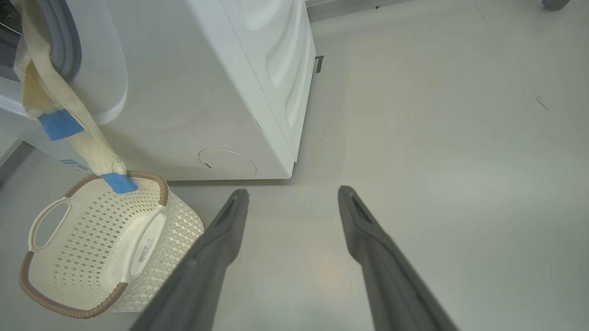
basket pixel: (92,216)
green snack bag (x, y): Green snack bag not found
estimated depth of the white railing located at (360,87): Not visible
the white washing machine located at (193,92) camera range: 11.2 in
